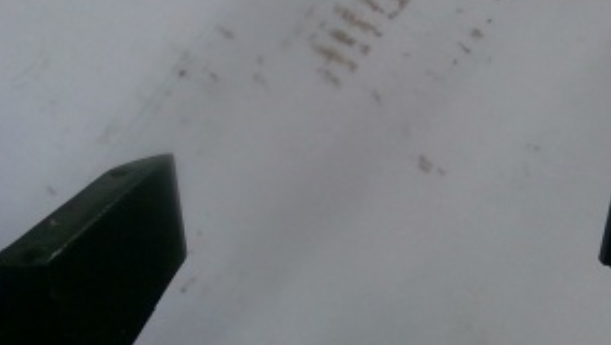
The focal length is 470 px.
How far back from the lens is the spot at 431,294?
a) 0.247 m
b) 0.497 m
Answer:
a
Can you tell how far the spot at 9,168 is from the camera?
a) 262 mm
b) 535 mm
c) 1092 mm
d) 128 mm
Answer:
a
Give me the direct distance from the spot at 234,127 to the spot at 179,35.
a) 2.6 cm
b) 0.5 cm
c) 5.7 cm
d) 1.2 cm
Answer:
c
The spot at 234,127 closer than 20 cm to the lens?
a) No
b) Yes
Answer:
a
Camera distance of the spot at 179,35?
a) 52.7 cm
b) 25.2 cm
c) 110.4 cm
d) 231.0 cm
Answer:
b
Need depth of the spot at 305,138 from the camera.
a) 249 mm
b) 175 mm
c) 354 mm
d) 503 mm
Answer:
a
